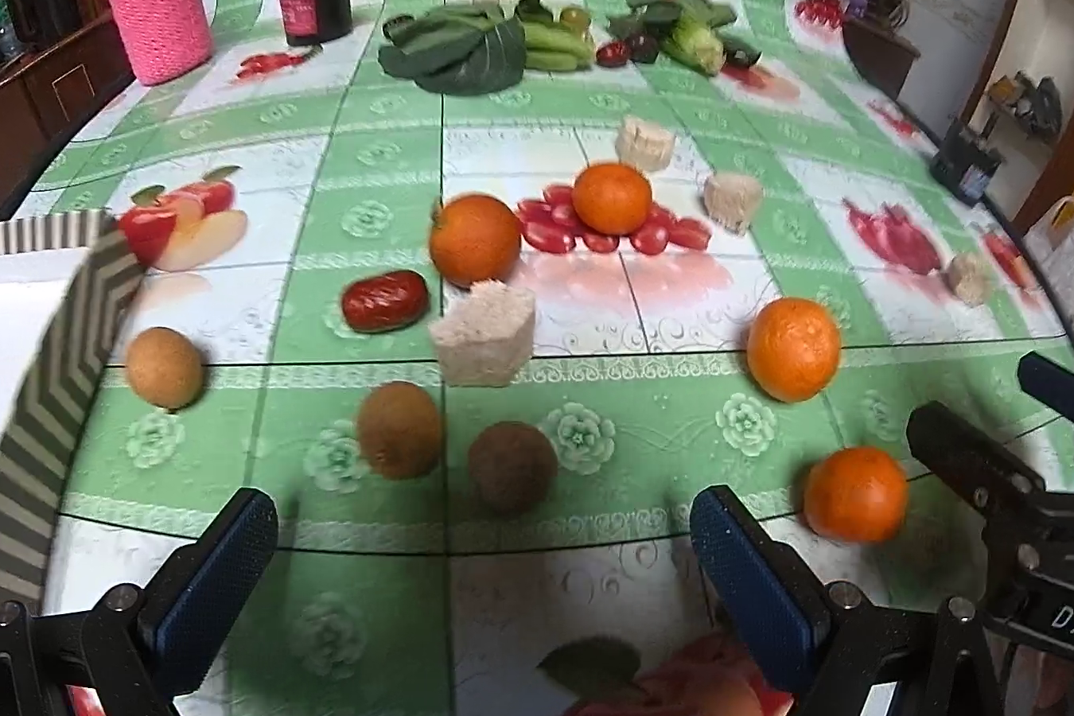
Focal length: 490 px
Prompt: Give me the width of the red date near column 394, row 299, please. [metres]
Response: approximately 0.02 m

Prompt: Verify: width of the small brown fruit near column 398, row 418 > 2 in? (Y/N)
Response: N

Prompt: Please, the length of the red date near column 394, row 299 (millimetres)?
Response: approximately 28 mm

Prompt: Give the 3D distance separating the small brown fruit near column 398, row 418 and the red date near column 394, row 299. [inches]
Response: approximately 2 in

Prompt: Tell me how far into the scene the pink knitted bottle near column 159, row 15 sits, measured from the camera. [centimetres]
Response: approximately 26 cm

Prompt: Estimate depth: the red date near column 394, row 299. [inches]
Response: approximately 6 in

